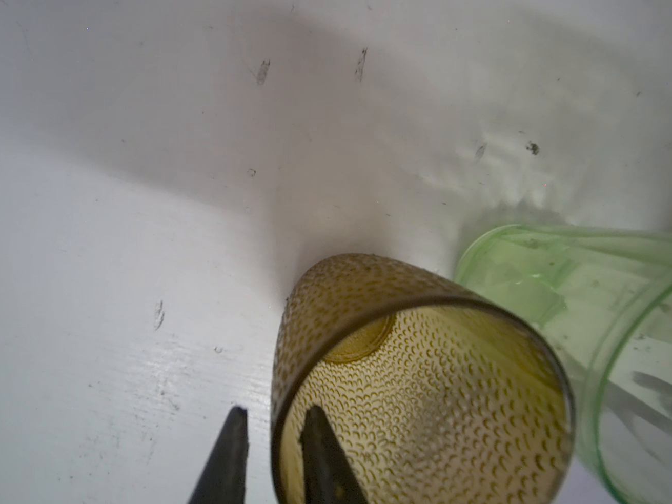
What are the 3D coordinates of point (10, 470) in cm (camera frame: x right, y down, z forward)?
(-15.2, 9.7, 14.3)

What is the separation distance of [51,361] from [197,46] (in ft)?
0.464

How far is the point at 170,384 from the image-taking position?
5.98 inches

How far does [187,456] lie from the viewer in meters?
0.163

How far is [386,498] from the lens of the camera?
11.6 centimetres

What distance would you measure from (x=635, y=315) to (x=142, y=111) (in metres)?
0.160

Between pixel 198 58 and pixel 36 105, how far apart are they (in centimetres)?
6.6

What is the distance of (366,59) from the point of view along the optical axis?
0.139 metres

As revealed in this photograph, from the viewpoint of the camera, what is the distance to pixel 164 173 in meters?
0.129

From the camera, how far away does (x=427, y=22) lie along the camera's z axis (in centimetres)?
14.1

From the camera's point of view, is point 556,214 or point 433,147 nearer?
point 433,147

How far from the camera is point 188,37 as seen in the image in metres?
0.120

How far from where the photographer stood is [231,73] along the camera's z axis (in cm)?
12.7

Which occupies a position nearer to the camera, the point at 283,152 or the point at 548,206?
the point at 283,152

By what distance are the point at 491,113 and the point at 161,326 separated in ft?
0.545

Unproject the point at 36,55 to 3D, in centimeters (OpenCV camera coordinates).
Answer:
(-11.3, -7.0, 10.8)

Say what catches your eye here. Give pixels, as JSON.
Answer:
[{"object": "dimpled brown glass", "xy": [422, 404]}]

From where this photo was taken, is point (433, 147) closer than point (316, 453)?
No
